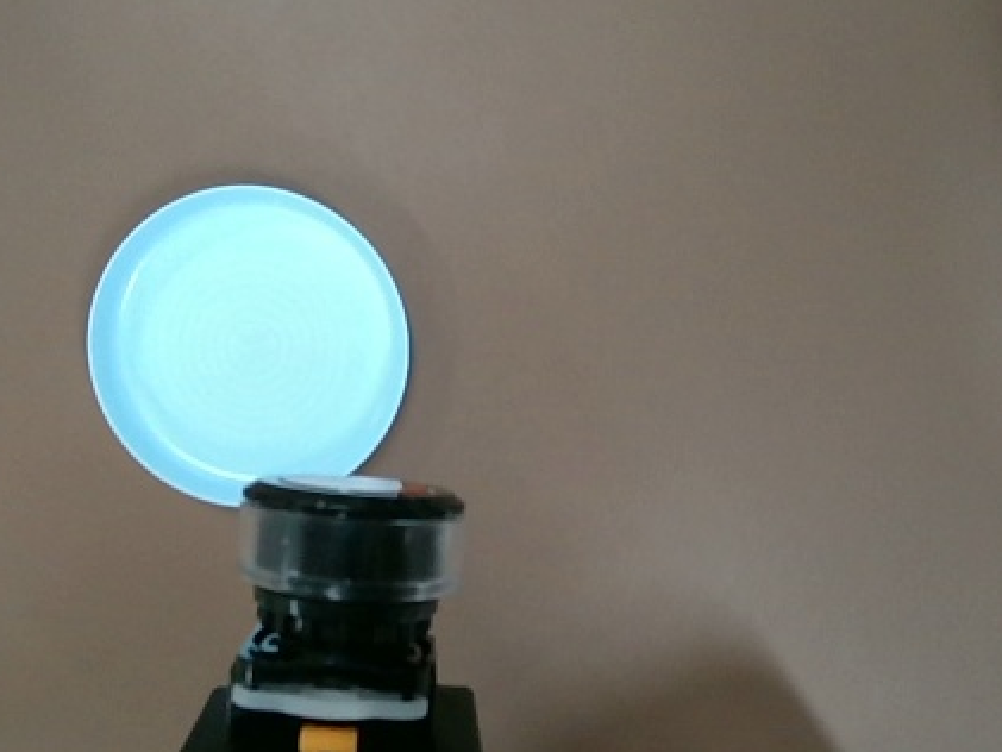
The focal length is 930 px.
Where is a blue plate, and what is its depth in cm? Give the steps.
Position in the image: (248, 331)
Endpoints: (94, 380), (398, 299)
Span in the image = √((398 - 94)² + (380 - 299)²) = 315 px
Real span ≈ 18.3 cm
Distance = focal length · real span / span in the image = 930 · 18.3 / 315 = 54.0 cm
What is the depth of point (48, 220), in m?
0.538
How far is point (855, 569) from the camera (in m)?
0.566
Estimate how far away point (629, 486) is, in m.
0.560
